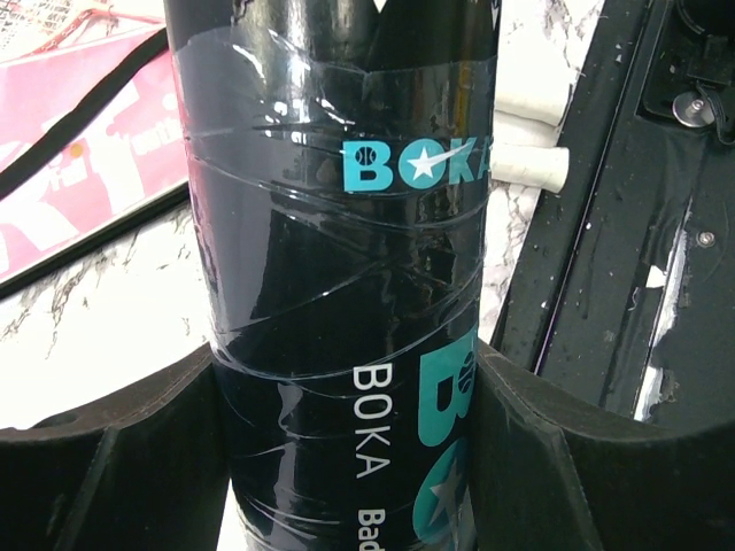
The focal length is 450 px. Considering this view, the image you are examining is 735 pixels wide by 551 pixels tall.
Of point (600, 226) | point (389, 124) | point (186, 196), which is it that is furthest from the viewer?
point (186, 196)

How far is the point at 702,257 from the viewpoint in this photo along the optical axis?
0.977 ft

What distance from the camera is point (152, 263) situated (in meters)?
0.338

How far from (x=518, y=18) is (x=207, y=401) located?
38.9 cm

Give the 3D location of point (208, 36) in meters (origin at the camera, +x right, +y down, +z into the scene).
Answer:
(-0.027, -0.041, 0.075)

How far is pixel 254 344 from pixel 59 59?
40.6cm

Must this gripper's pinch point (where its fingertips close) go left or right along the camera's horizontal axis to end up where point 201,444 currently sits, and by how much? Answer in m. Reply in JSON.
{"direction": "left", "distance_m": 0.031}

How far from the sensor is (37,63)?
36.3 centimetres

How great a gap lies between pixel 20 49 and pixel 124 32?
0.122 m

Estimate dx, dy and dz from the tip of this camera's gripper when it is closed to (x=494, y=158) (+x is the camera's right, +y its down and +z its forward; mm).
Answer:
(92, -104, 163)

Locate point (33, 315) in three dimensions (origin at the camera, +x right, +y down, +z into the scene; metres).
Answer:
(-0.255, 0.026, 0.336)

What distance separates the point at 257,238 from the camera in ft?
0.270

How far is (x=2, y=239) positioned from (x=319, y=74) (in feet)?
1.255

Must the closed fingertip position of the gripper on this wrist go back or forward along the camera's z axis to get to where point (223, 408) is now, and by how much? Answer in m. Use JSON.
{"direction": "back", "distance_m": 0.042}

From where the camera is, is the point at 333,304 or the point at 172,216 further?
the point at 172,216

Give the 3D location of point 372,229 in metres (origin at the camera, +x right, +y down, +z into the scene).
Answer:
(0.000, -0.009, 0.080)

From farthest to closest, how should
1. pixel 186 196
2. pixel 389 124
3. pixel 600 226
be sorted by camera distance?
pixel 186 196 > pixel 600 226 > pixel 389 124

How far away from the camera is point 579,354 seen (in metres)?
0.294

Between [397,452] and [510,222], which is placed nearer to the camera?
[397,452]

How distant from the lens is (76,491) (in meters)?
0.058

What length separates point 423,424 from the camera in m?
0.094

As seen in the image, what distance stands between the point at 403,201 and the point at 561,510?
5.3 centimetres

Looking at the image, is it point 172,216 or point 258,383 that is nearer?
point 258,383

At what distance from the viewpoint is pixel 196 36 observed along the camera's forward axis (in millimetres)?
77

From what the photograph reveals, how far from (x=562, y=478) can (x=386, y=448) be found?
0.132 ft

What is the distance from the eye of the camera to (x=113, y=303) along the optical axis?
33.3 centimetres

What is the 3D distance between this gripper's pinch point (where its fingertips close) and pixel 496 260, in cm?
19.3
